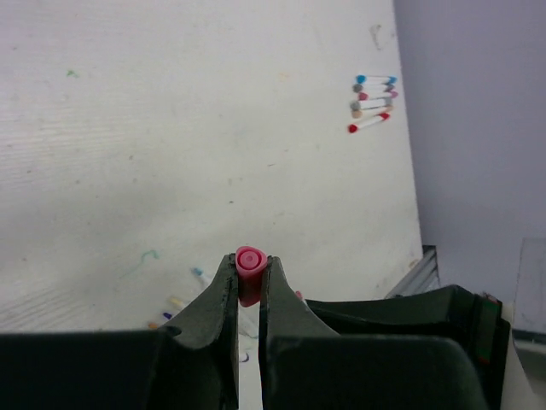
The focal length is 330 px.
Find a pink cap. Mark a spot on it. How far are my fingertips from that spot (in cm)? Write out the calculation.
Where the fingertips would meet: at (259, 262), depth ~ 14.8 cm
Pink cap: at (251, 260), depth ~ 12.9 cm
Ahead = object depth - fingertip depth = 12.9 - 14.8 = -1.9 cm
Right of the fingertips ~ -0.2 cm
Down from the fingertips ~ -0.4 cm
Straight-line distance = sqrt(ahead**2 + right**2 + down**2) = sqrt((-1.9)**2 + (-0.2)**2 + (-0.4)**2) = 2.0 cm
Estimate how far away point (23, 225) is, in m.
0.21
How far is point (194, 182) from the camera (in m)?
0.31
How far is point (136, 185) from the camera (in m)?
0.27
